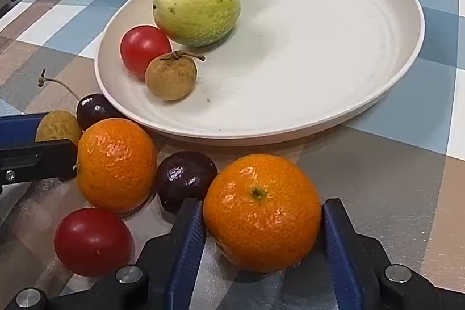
If the green fruit at pixel column 196, row 6 and the tangerine at pixel column 262, row 206 were slid sideways until both sat on one line of sight from the camera, which would block the view of the other, the green fruit at pixel column 196, row 6 or the tangerine at pixel column 262, row 206? -> the tangerine
Printed on a clear overhead transparency and flipped over, which side of the green fruit at pixel column 196, row 6 would the red tomato at pixel column 92, row 242 show up on, left or right? -> right
If this photo were flipped upside down, would the green fruit at pixel column 196, row 6 appear above the red tomato at pixel column 92, row 242? -> no
If you packed items into a bag while scanning the picture left to right, would the red tomato at pixel column 92, row 242 go in after the tangerine at pixel column 262, row 206? -> no
